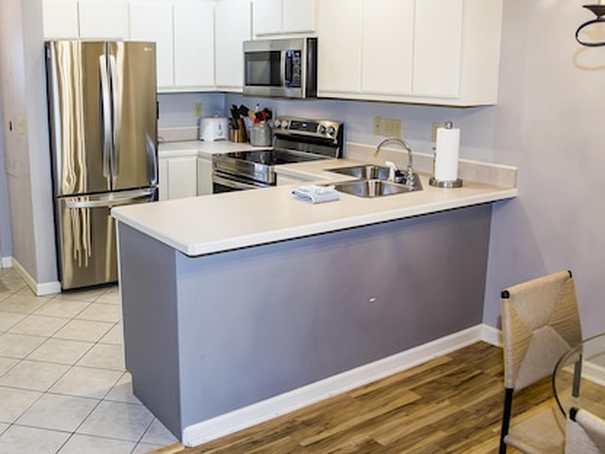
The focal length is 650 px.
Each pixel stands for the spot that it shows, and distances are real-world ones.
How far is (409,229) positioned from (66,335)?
83.6 inches

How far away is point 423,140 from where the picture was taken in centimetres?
403

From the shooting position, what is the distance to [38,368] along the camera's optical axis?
3386 mm

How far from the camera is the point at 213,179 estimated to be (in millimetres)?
4915

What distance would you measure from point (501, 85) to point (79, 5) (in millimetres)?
2985

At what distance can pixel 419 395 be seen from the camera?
3.24 meters

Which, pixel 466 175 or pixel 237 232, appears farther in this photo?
pixel 466 175

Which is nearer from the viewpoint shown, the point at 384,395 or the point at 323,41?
the point at 384,395

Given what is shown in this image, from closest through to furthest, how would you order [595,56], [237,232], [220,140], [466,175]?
[237,232]
[595,56]
[466,175]
[220,140]

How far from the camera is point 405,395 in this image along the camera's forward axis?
3235mm

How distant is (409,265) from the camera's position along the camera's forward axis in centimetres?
337

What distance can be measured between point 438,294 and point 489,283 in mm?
424

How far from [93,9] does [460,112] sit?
2746 millimetres

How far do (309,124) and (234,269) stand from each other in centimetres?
233

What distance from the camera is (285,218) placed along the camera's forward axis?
112 inches

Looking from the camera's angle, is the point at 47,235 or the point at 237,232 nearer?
the point at 237,232

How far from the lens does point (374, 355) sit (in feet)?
11.0

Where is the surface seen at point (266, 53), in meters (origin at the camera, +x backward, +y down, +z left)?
(-4.63, -1.26, 0.26)

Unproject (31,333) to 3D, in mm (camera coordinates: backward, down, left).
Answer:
(-3833, 649, 1642)

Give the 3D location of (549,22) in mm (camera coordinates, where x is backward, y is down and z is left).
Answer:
(-3309, -1029, -1235)

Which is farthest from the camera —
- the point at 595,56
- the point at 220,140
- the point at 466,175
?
the point at 220,140

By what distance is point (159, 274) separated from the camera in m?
2.70

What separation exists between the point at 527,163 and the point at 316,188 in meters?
1.18
